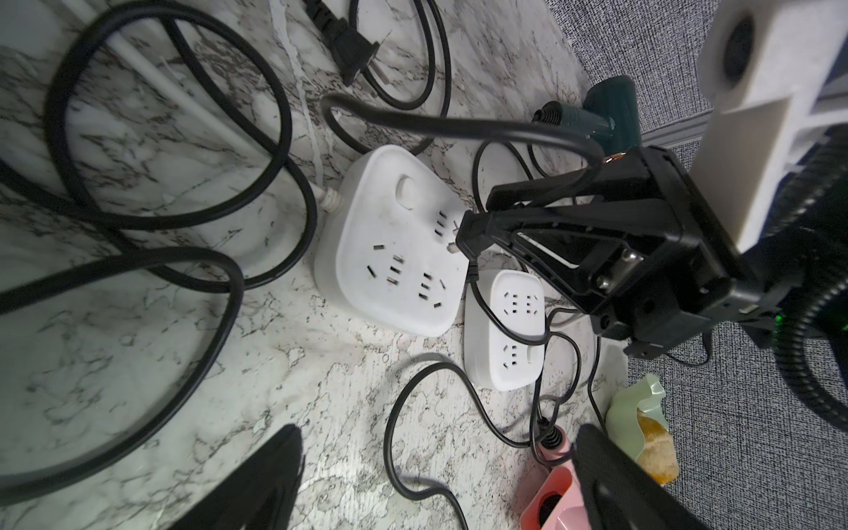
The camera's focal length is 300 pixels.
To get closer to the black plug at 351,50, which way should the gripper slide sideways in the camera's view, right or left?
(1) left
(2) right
(1)
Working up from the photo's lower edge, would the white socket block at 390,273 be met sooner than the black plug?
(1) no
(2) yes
(2)
